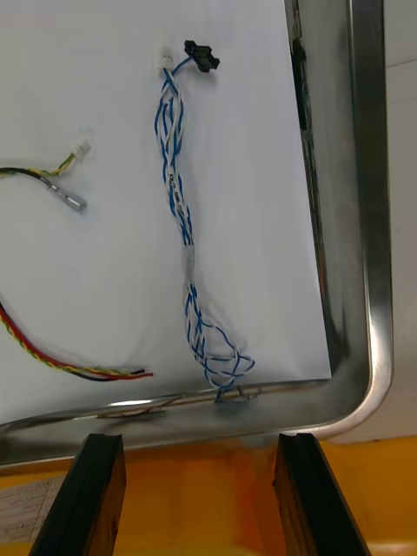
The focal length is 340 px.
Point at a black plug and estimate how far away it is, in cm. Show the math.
Position in the image: (204, 61)
Opposite edges: (190, 41), (213, 69)
Size in pixels = √((213 - 190)² + (69 - 41)²) = 36 px
Real size ≈ 1.4 cm
Depth = focal length · real size / size in pixels = 340 · 1.4 / 36 = 13.2 cm
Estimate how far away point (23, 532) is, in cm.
18.6
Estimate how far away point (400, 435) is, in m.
0.213
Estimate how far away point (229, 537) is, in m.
0.161
